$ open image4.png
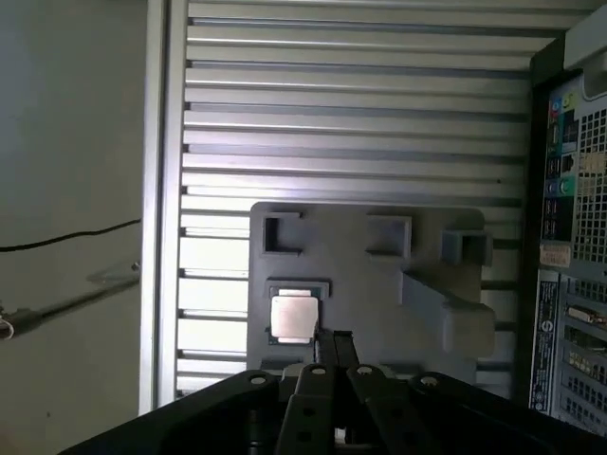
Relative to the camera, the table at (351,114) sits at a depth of 35 cm.
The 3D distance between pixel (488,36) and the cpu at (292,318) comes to 32 cm.
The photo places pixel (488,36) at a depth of 34 cm.
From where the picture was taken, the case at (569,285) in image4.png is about 32 cm away.
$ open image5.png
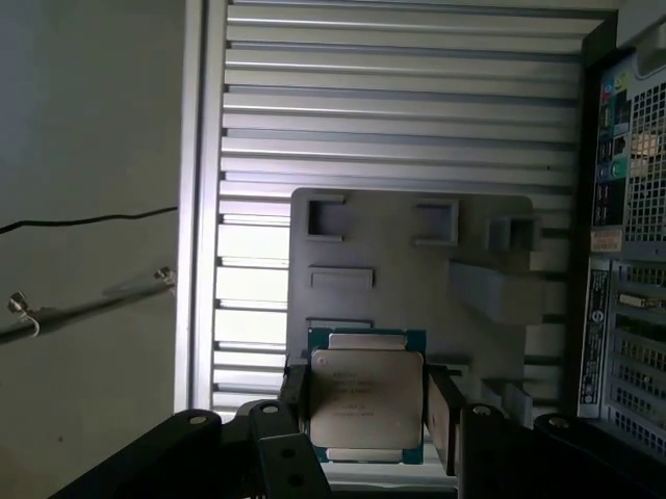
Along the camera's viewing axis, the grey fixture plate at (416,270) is 37 cm out.
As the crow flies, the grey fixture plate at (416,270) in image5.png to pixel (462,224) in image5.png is 6 cm.
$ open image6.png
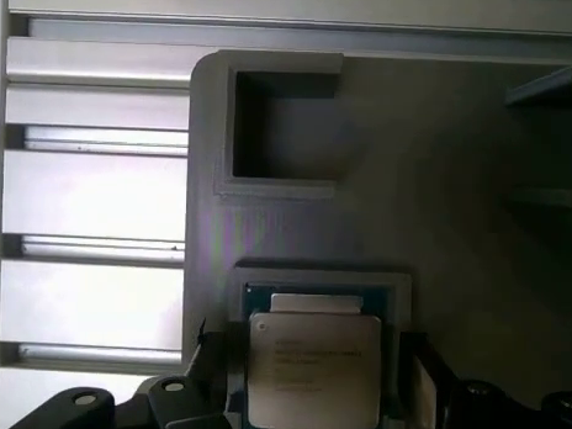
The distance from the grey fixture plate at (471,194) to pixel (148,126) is 11 cm.
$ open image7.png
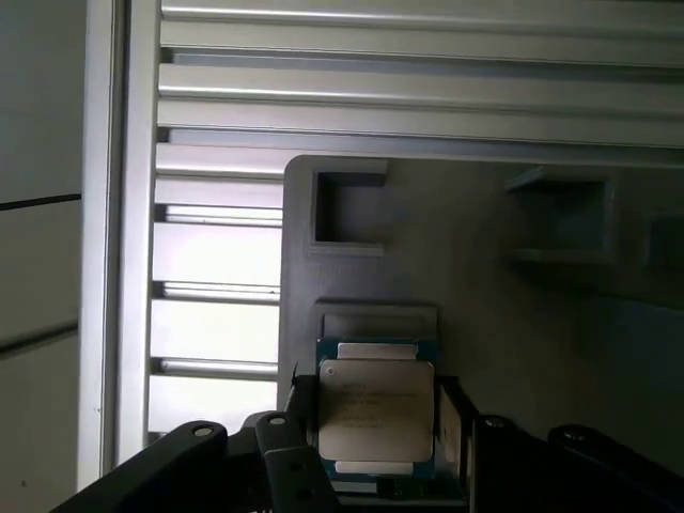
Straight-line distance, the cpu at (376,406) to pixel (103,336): 15 cm.
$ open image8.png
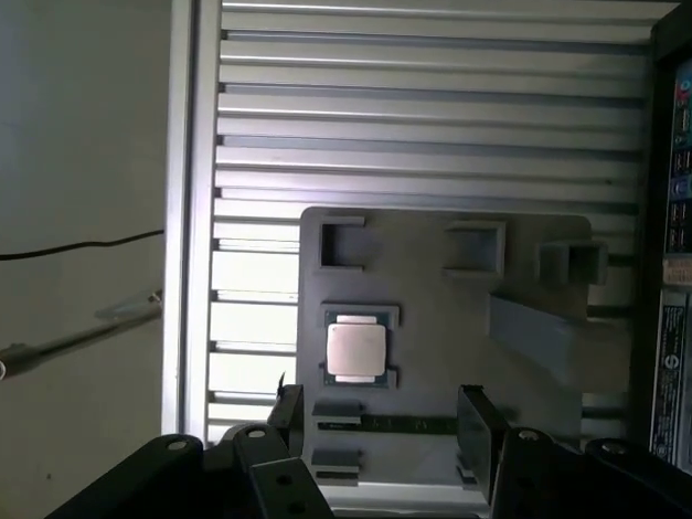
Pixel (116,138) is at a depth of 119 cm.
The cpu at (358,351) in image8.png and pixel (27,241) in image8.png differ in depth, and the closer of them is the cpu at (358,351) in image8.png.
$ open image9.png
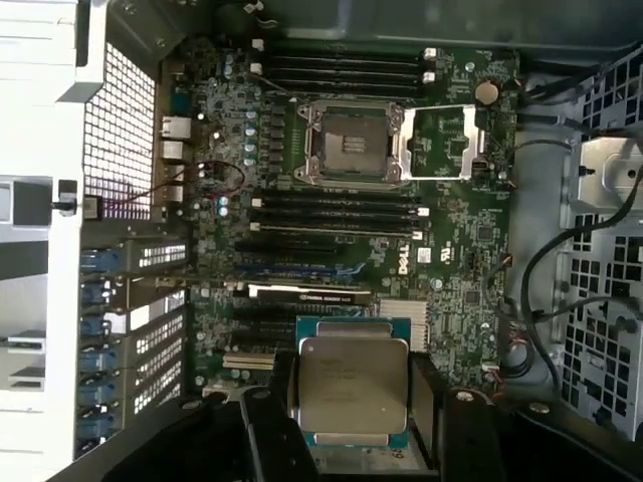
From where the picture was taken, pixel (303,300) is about 29 cm away.
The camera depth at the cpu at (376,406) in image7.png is 15 cm.
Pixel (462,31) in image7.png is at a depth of 21 cm.
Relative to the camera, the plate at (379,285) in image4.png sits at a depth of 35 cm.
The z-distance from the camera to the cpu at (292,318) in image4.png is 34 cm.
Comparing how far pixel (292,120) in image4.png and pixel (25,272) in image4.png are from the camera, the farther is pixel (25,272) in image4.png.
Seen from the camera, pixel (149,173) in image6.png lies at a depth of 17 cm.
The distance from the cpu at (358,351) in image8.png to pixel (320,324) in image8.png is 3 cm.
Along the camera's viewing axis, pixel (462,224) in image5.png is 37 cm out.
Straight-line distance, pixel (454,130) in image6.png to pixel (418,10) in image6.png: 4 cm.
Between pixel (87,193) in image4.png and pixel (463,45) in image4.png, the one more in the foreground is pixel (463,45) in image4.png.
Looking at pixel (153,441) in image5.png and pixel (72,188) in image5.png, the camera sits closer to pixel (153,441) in image5.png.
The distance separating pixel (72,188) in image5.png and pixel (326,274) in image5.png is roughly 119 cm.
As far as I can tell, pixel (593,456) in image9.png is 9 cm from the camera.
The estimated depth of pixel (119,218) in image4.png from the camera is 121 cm.
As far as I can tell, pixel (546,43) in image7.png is 21 cm from the camera.
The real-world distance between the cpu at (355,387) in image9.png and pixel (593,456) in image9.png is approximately 8 cm.
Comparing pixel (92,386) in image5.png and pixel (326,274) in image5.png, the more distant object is pixel (92,386) in image5.png.
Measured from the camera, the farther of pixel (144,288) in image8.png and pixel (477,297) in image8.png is pixel (144,288) in image8.png.
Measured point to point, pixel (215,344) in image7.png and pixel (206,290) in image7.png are 3 cm apart.
